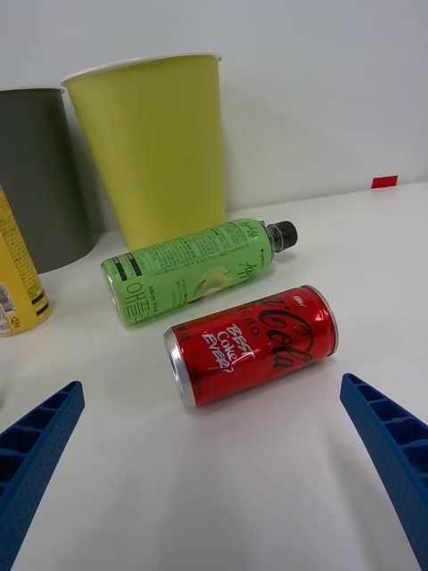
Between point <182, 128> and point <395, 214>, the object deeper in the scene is point <395, 214>.
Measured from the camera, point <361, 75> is 21.5 inches away.
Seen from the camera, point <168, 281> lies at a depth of 12.3 inches.
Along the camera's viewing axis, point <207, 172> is 18.2 inches out.
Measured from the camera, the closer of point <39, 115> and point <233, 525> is point <233, 525>.
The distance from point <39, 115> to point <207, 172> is 8.6 inches.
